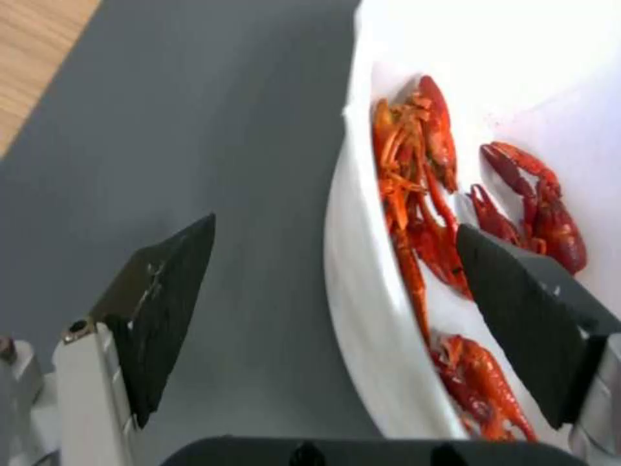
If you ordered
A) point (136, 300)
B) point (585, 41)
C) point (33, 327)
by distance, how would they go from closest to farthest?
point (136, 300) → point (33, 327) → point (585, 41)

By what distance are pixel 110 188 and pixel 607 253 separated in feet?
1.007

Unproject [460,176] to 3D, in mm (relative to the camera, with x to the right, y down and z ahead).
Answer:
(110, -32, 227)

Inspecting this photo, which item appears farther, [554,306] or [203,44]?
[203,44]

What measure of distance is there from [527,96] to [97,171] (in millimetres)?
264

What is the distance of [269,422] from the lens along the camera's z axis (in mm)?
162

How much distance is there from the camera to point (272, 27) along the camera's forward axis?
0.227m

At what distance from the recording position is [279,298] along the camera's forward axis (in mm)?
180

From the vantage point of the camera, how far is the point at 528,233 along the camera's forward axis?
22.1cm

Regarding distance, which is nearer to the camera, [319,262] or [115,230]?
[115,230]

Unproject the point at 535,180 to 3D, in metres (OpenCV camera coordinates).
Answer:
(0.162, -0.029, 0.222)

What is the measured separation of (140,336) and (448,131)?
7.53 inches

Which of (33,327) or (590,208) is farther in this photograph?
(590,208)

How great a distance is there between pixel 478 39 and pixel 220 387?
0.687 ft

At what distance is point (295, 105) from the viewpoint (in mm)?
216

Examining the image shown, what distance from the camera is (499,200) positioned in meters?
0.230

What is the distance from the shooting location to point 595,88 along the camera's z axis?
19.0 cm

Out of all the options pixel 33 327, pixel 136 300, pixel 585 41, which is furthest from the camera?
pixel 585 41

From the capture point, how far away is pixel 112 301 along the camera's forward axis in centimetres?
8.0

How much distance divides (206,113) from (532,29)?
7.79 inches

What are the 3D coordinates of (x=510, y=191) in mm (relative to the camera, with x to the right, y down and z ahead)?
(148, -23, 228)

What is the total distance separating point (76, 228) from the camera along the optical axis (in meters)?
0.158
